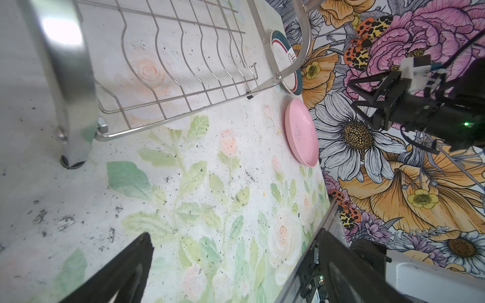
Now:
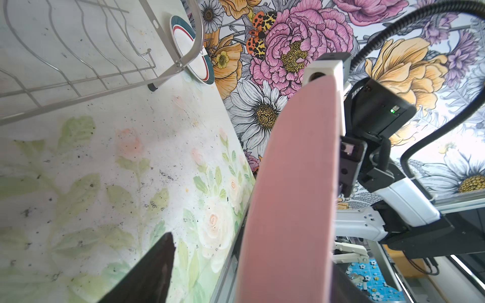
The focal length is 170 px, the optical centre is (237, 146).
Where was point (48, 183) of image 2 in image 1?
[179, 162]
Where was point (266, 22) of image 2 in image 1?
[375, 28]
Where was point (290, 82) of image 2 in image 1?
hidden
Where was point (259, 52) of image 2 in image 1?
[360, 63]
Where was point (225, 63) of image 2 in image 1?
[315, 74]
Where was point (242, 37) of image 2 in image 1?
[341, 47]
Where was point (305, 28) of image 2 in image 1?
[436, 32]
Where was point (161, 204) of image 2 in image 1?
[242, 200]
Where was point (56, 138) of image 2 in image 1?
[187, 130]
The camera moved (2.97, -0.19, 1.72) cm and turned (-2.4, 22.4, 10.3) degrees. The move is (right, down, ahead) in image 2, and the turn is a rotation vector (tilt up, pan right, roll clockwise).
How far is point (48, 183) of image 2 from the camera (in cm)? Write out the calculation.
Same point in image 1: (179, 162)
Lens distortion: small
With the camera's turn undone = (179, 162) rotated by (2.4, -22.4, -10.3) degrees = (94, 177)
Disparity in x = 94 - 48 = 46 px
Pixels from centre = 94 - 237 = -143 px
Depth = (focal length * move right - pixels from centre * move ahead) / disparity = (170 * 2.97 - (-143) * 1.72) / 46 = (504.9 - (-245.96)) / 46 = 750.86 / 46 = 16.3 cm
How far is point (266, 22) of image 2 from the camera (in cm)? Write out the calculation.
Same point in image 1: (375, 28)
Lens distortion: small, but non-square pixels can throw off triangulation
Depth by eye ≈ 63.8 cm
